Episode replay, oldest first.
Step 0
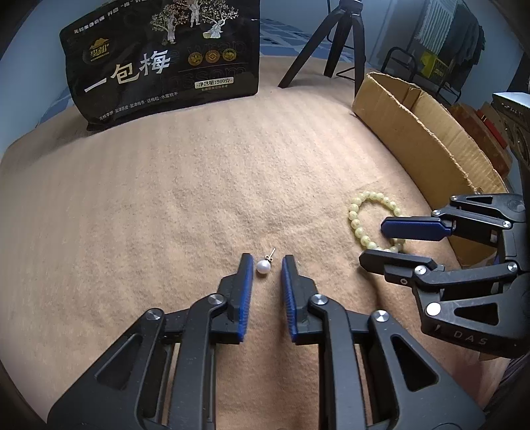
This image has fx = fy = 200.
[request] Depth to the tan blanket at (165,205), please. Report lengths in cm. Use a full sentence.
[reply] The tan blanket at (165,205) appears at a camera distance of 14.1 cm.
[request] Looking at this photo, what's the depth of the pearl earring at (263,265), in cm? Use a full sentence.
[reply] From where the picture was taken, the pearl earring at (263,265) is about 12.3 cm away.
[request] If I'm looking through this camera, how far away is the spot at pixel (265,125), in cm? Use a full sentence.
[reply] Along the camera's viewing axis, the spot at pixel (265,125) is 20.2 cm out.
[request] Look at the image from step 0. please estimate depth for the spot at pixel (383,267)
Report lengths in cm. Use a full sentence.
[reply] The spot at pixel (383,267) sits 11.5 cm from the camera.
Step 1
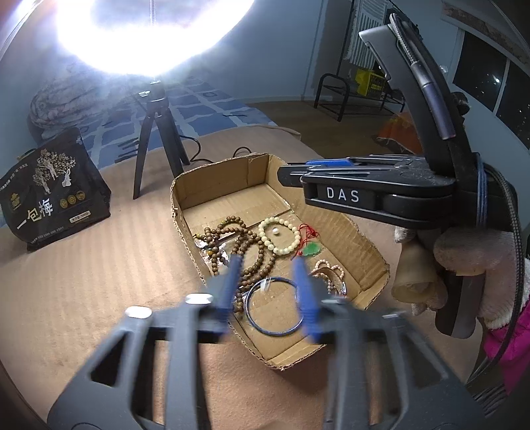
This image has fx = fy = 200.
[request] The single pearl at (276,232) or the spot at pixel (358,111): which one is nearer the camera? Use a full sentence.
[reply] In this photo, of the single pearl at (276,232) and the spot at pixel (358,111), the one closer to the camera is the single pearl at (276,232).
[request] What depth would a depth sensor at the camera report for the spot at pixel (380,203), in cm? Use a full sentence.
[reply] The spot at pixel (380,203) has a depth from the camera of 8.2 cm.
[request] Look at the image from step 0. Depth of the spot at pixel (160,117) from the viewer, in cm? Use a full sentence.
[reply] Relative to the camera, the spot at pixel (160,117) sits at a depth of 19.6 cm.
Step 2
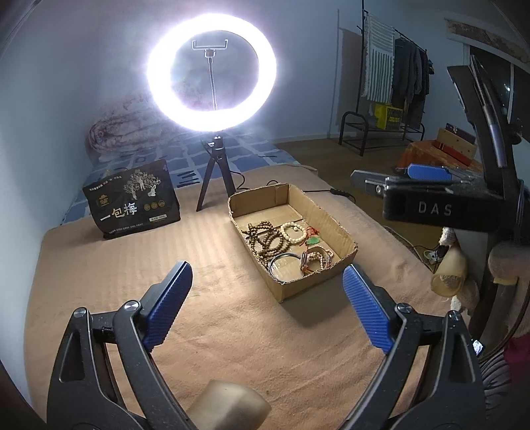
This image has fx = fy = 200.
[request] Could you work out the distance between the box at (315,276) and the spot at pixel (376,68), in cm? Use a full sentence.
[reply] distance from the box at (315,276) to the spot at pixel (376,68) is roughly 209.5 cm
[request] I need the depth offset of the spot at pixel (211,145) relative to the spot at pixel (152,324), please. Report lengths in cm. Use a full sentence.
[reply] The front-to-back separation from the spot at pixel (152,324) back to the spot at pixel (211,145) is 36.9 cm.
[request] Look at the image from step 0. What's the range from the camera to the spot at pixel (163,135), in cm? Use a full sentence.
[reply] The photo places the spot at pixel (163,135) at a depth of 18.1 cm.
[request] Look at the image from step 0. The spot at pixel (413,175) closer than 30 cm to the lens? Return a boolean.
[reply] true
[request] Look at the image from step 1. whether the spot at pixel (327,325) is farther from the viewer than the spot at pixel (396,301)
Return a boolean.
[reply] false
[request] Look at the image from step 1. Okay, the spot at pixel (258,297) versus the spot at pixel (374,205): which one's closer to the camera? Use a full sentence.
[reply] Of the spot at pixel (258,297) and the spot at pixel (374,205), the lower depth value goes to the spot at pixel (374,205).
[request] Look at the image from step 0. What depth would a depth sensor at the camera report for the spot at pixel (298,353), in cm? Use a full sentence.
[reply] The estimated depth of the spot at pixel (298,353) from the camera is 10.0 cm.
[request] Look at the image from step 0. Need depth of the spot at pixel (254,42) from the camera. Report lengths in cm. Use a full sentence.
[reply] The camera is separated from the spot at pixel (254,42) by 18.3 cm.
